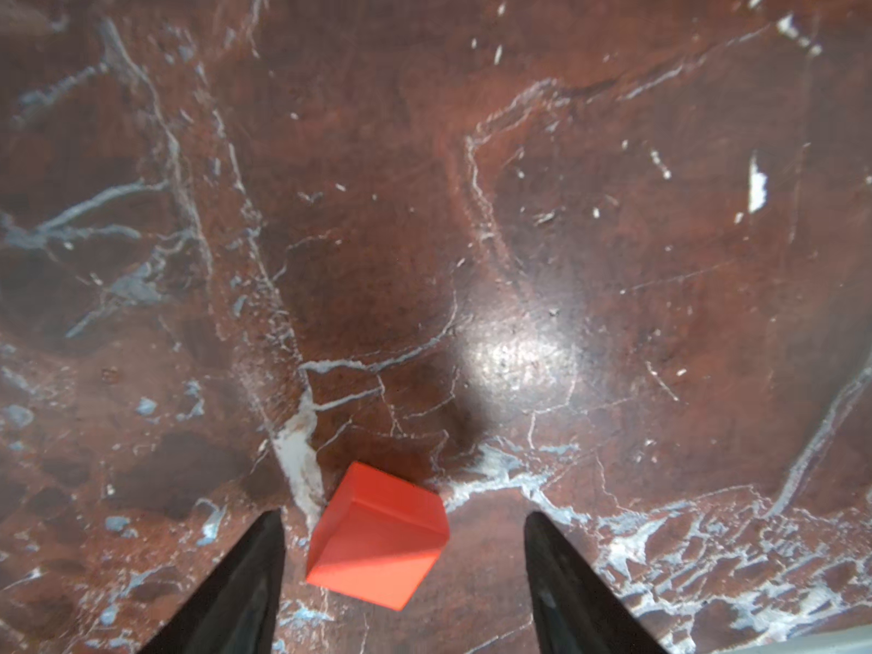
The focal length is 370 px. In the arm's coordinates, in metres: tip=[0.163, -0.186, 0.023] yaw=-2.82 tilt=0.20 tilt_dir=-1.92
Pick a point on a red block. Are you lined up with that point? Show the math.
Red block: at (376, 538)
Going straight down, the gripper lands at: (403, 526)
Gap right in the picture: about -0.007 m
Gap up in the picture: about -0.003 m
Picture right, in the arm's axes = (cos(yaw), sin(yaw)) = (cos(-2.82), sin(-2.82)) = (-0.949, -0.316)
Picture up, in the arm's axes = (-sin(yaw), cos(yaw)) = (0.316, -0.949)
Move = gap right * picture right + gap up * picture up = -0.007 * (-0.949, -0.316) + (-0.003) * (0.316, -0.949) = (0.006, 0.005) m
New position = tip + move = (0.163, -0.186) + (0.006, 0.005) = (0.169, -0.181) m
Length of the move = sqrt(0.006^2 + 0.005^2) = 0.008 m
Lined up (within 0.02 m)? 0.008 < 0.02, so yes
